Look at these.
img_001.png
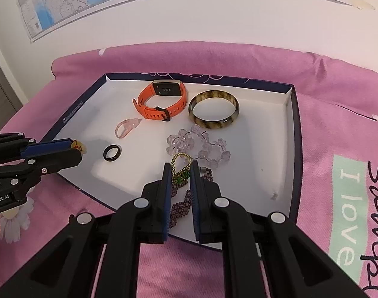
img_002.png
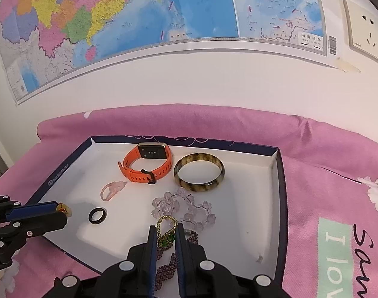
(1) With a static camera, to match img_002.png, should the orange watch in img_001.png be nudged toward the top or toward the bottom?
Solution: Toward the bottom
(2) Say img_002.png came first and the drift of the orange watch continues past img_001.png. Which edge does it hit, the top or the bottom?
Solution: The top
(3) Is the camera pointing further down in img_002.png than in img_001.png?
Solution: No
